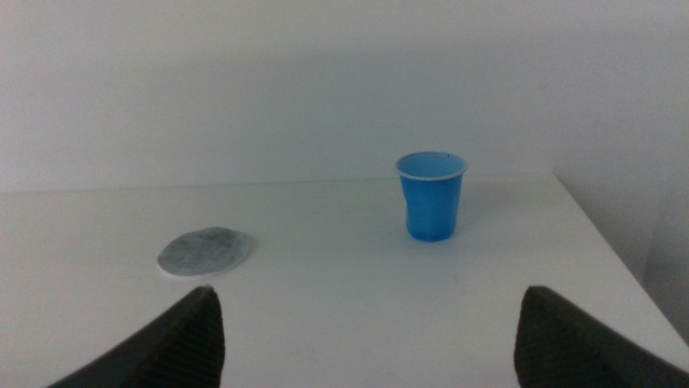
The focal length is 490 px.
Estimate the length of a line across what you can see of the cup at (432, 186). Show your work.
Actual size ≈ 9.3 cm
Opposite edges: (432, 152), (432, 240)
Size in the image = 240 - 152 = 88 px
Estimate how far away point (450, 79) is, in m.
0.594
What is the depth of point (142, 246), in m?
0.543
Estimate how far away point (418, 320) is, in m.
0.394
